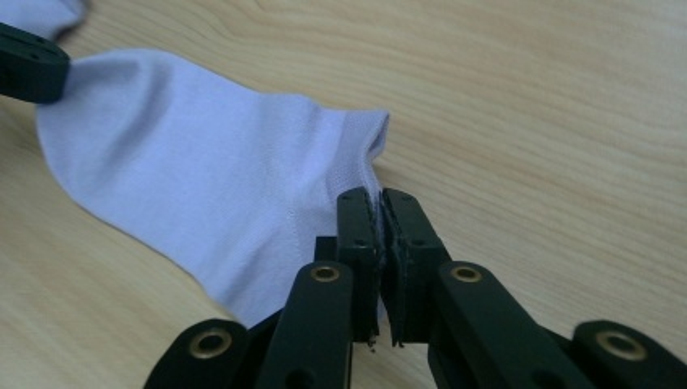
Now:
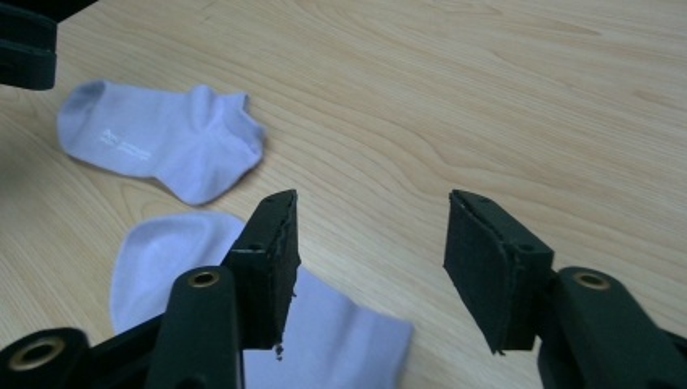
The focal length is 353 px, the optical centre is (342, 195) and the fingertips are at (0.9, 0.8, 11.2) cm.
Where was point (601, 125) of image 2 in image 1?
out of view
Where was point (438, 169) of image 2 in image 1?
[253, 15]
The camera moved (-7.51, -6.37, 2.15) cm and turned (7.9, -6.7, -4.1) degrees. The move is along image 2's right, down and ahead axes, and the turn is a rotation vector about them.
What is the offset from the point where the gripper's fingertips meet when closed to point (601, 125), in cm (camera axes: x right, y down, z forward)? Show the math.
Same point in image 1: out of view, so can't triangulate
Depth by eye ≈ 20.1 cm
Right of the camera ≈ 15.0 cm
Down from the camera ≈ -4.0 cm
Offset = (right, down, depth) - fingertips = (15.0, -4.0, 20.1) - (0.9, 0.8, 11.2) = (14.1, -4.8, 8.9) cm
Is that point where the fingertips would close? no
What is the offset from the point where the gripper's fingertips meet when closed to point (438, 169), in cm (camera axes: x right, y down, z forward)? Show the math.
Same point in image 1: (253, 15)
Lens distortion: small
Corrected for the turn = (253, 15) rotated by (-7.9, 6.7, 4.1) degrees = (310, 72)
Shift in x = 310 - 438 = -128 px
Pixels from centre = 310 - 342 = -32 px
Depth = (focal length · move right - pixels from centre · move ahead) / shift = (353 · (-7.51) - (-32) · 2.15) / (-128) = (-2651.03 - (-68.8)) / (-128) = -2582.23 / (-128) = 20.2 cm
Right of the camera = (x - centre x) · depth / focal length = (438 - 342) · 20.2 / 353 = 5.5 cm
Down from the camera = (y - centre y) · depth / focal length = (169 - 195) · 20.2 / 353 = -1.5 cm
Offset = (right, down, depth) - fingertips = (5.5, -1.5, 20.2) - (0.9, 0.8, 11.2) = (4.6, -2.3, 9.0) cm
Is that point where the fingertips would close? no
